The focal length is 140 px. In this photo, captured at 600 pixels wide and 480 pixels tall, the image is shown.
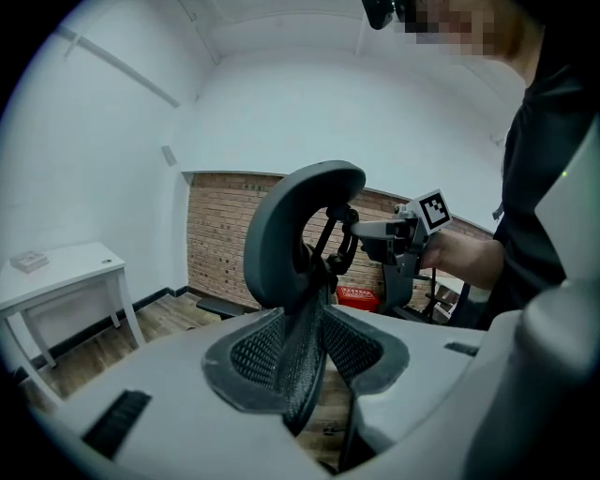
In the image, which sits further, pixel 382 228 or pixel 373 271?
pixel 373 271

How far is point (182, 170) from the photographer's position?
1.15 m

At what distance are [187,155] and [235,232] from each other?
1008 mm

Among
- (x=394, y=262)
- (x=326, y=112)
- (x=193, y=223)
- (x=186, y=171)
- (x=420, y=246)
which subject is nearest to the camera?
(x=420, y=246)

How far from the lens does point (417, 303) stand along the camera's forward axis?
4.238 ft

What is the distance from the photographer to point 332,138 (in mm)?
1027

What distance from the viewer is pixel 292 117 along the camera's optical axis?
102.0 cm

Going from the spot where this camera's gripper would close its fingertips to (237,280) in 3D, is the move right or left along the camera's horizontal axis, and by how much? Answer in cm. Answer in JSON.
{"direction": "left", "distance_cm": 68.1}

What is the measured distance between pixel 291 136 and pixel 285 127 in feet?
0.37

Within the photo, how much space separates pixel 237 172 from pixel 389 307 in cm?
181.1

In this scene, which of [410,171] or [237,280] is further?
[237,280]

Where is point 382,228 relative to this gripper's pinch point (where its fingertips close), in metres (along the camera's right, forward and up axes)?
(0.124, 0.100, 0.070)

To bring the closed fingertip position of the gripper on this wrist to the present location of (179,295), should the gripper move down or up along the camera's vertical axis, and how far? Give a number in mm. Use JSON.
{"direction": "down", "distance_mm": 648}

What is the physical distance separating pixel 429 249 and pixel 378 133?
130.3 centimetres

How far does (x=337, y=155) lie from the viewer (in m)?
1.05

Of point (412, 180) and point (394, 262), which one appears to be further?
point (412, 180)

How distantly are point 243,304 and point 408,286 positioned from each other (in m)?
1.75

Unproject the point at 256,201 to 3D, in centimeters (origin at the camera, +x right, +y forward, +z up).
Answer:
(-42.0, 127.4, 35.3)

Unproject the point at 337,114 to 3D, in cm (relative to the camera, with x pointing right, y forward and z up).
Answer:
(32.1, 98.6, 108.3)

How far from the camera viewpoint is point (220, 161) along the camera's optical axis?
1.12 m

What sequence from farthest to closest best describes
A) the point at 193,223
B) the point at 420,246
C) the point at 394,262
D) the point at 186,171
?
the point at 193,223 > the point at 186,171 > the point at 394,262 > the point at 420,246

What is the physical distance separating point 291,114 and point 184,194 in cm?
136.8

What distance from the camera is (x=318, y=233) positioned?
1.27 m

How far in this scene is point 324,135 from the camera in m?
1.03

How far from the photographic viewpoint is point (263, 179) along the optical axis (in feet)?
4.08

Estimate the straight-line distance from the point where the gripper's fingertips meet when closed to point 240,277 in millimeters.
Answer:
1473

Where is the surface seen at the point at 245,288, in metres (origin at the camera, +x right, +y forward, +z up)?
(-0.594, 1.403, -0.528)
